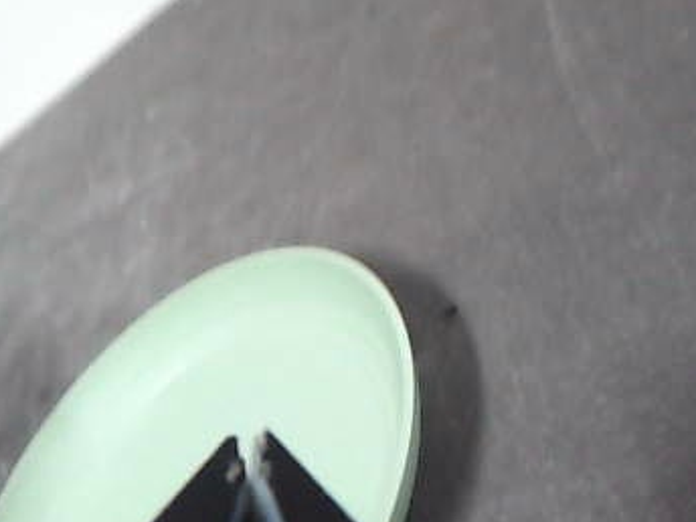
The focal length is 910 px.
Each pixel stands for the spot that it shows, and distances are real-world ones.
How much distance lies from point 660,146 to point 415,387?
11.3 centimetres

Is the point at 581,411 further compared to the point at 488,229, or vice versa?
the point at 488,229

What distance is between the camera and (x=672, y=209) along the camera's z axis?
278mm

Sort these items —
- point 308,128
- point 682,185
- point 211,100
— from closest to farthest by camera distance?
point 682,185 → point 308,128 → point 211,100

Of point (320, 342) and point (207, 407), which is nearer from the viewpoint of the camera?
point (320, 342)

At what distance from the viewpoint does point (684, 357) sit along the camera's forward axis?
24.5 cm

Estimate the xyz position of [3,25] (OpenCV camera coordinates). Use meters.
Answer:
(-0.303, -0.208, 0.783)

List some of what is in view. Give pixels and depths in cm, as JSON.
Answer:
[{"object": "plate", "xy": [213, 405], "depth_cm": 34.8}]

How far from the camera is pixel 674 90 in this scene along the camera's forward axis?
310mm

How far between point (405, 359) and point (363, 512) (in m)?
0.048

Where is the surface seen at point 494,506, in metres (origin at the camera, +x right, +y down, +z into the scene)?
(0.039, 0.066, 0.249)

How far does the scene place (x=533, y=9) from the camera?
1.295 ft

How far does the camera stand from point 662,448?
232 millimetres

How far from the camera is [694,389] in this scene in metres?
0.237

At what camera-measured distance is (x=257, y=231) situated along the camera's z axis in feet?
1.396

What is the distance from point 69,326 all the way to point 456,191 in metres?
0.247

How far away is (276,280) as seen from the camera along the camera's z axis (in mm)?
349

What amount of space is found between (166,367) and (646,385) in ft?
0.654
